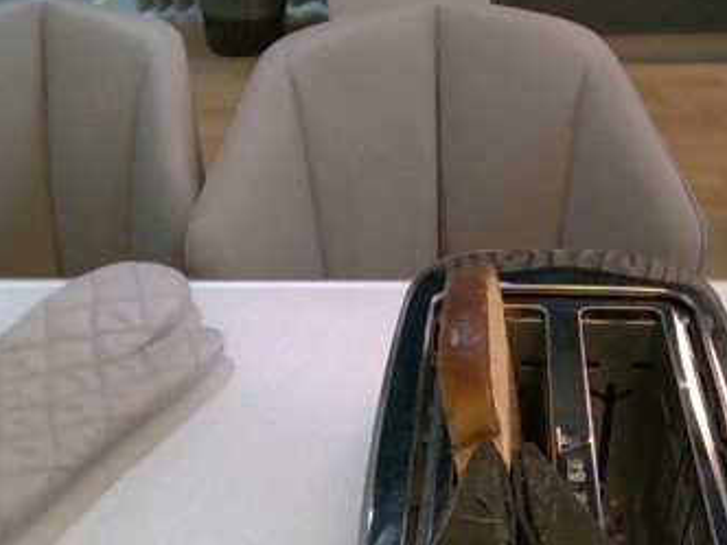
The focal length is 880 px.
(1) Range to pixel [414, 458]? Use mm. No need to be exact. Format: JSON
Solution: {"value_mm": 322}
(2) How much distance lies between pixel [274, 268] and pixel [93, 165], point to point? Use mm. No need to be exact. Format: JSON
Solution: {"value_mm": 260}
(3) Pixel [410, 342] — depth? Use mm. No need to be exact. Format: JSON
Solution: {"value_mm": 385}
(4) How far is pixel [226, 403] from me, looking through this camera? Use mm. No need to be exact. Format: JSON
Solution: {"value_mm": 644}
